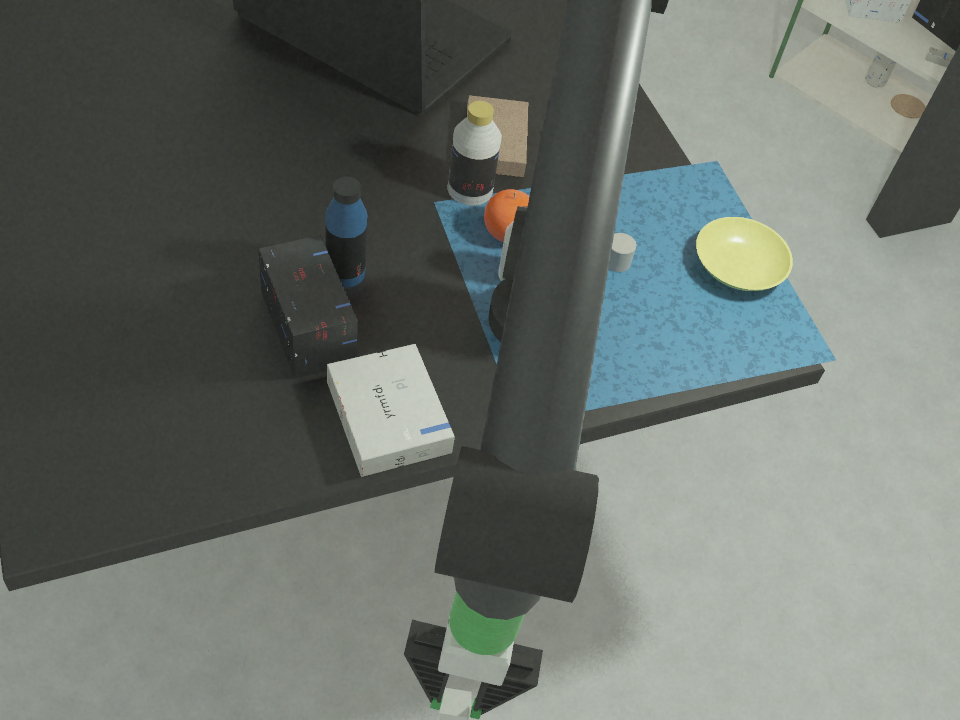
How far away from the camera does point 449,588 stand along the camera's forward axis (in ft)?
6.240

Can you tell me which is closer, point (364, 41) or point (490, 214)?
point (490, 214)

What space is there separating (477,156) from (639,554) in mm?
887

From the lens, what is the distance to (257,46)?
1579 mm

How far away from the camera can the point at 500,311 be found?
50.88 inches

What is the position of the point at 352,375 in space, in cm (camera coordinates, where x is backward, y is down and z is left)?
(-122.0, 1.7, 13.6)

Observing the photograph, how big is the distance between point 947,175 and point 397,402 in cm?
166.8

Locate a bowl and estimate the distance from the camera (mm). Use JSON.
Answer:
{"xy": [744, 253], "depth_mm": 1432}

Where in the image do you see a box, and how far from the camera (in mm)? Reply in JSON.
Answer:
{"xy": [307, 305], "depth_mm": 1215}

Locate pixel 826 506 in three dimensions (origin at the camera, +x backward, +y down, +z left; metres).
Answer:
(-2.079, 0.267, -0.632)

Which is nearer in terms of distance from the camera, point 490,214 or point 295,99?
point 490,214

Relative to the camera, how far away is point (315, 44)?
5.089ft

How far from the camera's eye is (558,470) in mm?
695

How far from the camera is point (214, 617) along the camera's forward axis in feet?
5.998

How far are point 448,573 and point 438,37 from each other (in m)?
1.092

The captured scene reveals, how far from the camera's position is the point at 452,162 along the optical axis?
1404mm

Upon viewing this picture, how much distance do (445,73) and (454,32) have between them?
0.304 ft

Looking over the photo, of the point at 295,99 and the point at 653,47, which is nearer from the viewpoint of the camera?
the point at 295,99

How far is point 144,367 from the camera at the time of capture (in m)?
1.238
